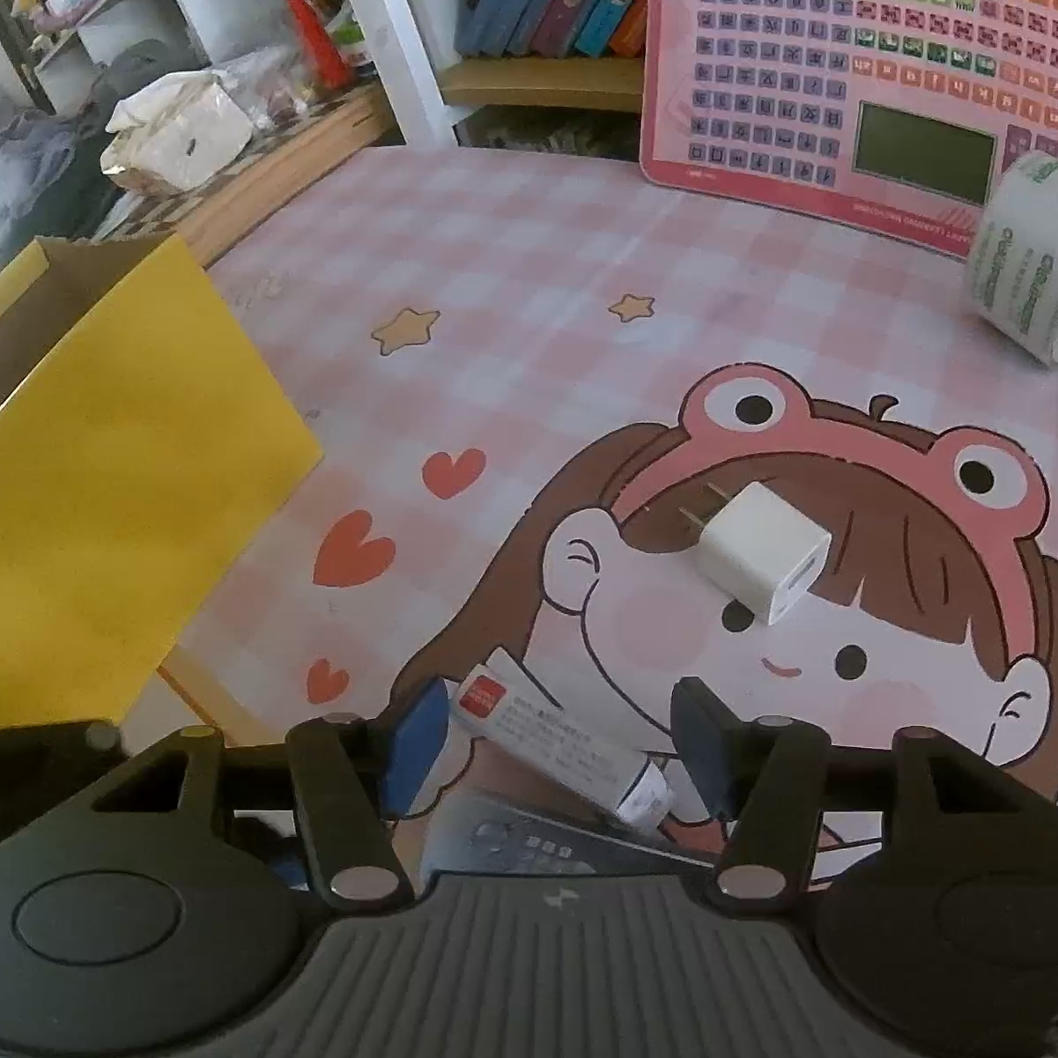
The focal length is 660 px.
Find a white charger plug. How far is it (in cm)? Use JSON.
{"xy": [765, 562], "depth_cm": 17.1}
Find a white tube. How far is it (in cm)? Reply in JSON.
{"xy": [558, 747], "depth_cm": 13.1}
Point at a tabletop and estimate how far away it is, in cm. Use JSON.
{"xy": [544, 240], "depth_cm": 32.0}
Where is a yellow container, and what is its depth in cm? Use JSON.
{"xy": [77, 496], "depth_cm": 17.4}
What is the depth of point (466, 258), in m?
0.327
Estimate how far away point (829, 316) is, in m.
0.250
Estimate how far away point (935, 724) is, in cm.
15.7
